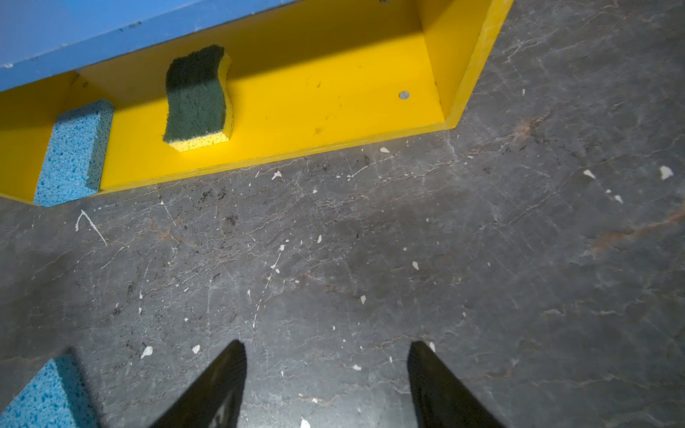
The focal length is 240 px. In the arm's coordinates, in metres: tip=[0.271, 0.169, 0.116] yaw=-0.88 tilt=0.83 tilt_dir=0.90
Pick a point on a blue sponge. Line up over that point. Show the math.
Blue sponge: pixel (77, 147)
Where the gripper would land: (353, 326)
Gap right in the picture ≈ -0.323 m
Gap up in the picture ≈ 0.185 m
Picture right, in the arm's axes = (cos(yaw), sin(yaw)) = (cos(-0.88), sin(-0.88)) = (0.637, -0.771)
Picture up, in the arm's axes = (-sin(yaw), cos(yaw)) = (0.771, 0.637)
Move = gap right × picture right + gap up × picture up = -0.323 × (0.637, -0.771) + 0.185 × (0.771, 0.637) = (-0.063, 0.367) m
Goal = tip + move = (0.271, 0.169) + (-0.063, 0.367) = (0.208, 0.536) m
Distance to move = √((-0.063)² + 0.367²) = 0.372 m
Already lined up (within 0.02 m)? 0.372 ≥ 0.02, so no
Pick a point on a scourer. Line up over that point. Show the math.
Scourer: pixel (201, 109)
Where the gripper would land: (353, 326)
Gap right in the picture ≈ -0.147 m
Gap up in the picture ≈ 0.198 m
Picture right, in the arm's axes = (cos(yaw), sin(yaw)) = (cos(-0.88), sin(-0.88)) = (0.637, -0.771)
Picture up, in the arm's axes = (-sin(yaw), cos(yaw)) = (0.771, 0.637)
Move = gap right × picture right + gap up × picture up = -0.147 × (0.637, -0.771) + 0.198 × (0.771, 0.637) = (0.059, 0.239) m
Goal = tip + move = (0.271, 0.169) + (0.059, 0.239) = (0.330, 0.408) m
Distance to move = √(0.059² + 0.239²) = 0.246 m
Already lined up (within 0.02 m)? 0.246 ≥ 0.02, so no
